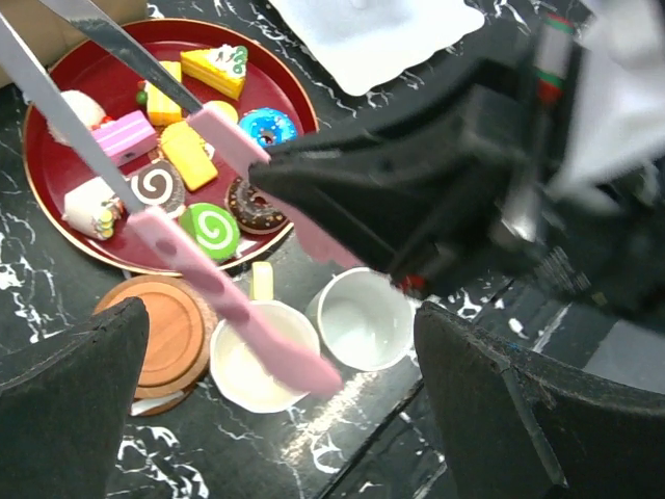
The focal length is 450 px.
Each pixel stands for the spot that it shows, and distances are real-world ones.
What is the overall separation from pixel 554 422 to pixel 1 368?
3.94 inches

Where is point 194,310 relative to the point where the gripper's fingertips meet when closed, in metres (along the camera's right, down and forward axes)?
(-0.105, 0.035, 0.243)

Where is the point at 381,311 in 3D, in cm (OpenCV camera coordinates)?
(4.3, 5.5, 40.9)

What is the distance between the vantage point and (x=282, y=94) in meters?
0.524

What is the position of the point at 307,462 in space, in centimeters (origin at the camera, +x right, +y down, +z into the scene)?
(-2.5, 19.9, 41.8)

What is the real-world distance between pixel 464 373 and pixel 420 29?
1.941ft

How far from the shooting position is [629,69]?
4.52 inches

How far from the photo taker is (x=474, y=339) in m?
0.108

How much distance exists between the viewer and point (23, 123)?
0.438 m

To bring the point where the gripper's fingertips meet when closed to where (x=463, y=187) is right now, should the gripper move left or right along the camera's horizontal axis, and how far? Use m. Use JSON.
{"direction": "right", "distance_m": 0.057}

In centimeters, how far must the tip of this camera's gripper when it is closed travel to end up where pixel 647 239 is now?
11.9

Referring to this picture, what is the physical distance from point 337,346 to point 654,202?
0.869 ft

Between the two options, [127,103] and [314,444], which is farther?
[127,103]

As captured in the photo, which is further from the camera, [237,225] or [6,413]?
[237,225]

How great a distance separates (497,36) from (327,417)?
14.78 inches

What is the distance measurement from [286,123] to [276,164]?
30.7cm

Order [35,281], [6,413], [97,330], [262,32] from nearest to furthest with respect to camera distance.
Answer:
[6,413], [97,330], [35,281], [262,32]

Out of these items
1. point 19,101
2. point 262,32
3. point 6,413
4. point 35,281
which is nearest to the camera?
point 6,413

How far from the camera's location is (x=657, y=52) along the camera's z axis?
105mm

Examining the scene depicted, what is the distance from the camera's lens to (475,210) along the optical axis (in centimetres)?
14.4

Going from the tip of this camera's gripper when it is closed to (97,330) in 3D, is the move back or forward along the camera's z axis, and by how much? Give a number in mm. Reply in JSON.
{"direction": "back", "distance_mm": 43}

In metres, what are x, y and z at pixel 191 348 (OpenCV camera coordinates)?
(-0.123, 0.086, 0.380)

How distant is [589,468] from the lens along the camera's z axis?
0.067m

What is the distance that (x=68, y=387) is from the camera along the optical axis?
3.51 inches

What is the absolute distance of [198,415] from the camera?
1.325 ft

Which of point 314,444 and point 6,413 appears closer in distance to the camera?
point 6,413

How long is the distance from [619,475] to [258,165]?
6.64 inches
